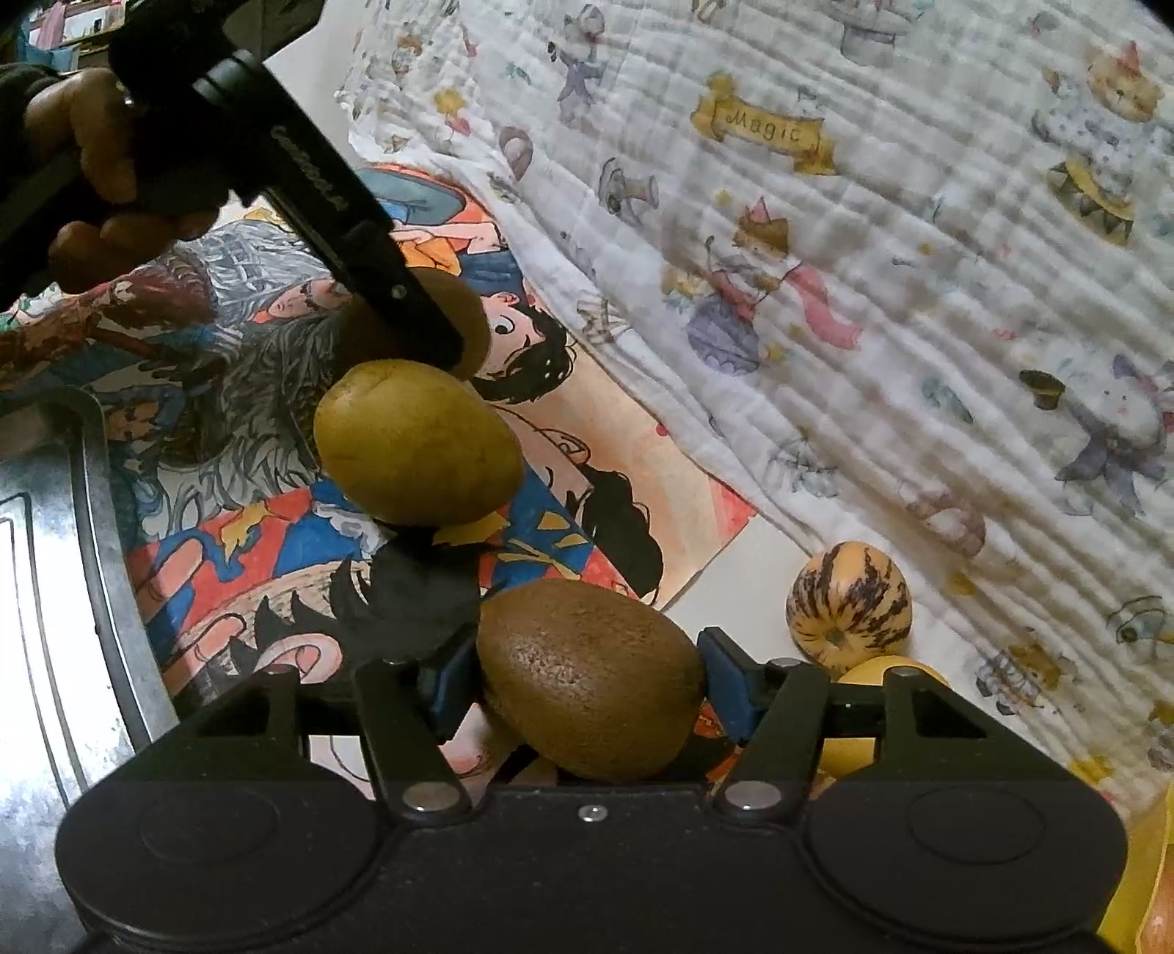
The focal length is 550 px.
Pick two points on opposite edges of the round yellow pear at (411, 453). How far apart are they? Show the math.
Actual size: about 5.1 cm
Opposite edges: (362, 508), (470, 389)
Size in the image = sqrt((470 - 362)^2 + (508 - 389)^2) = 161 px
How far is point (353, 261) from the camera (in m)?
0.137
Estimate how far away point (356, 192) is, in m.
0.125
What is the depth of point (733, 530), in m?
0.242
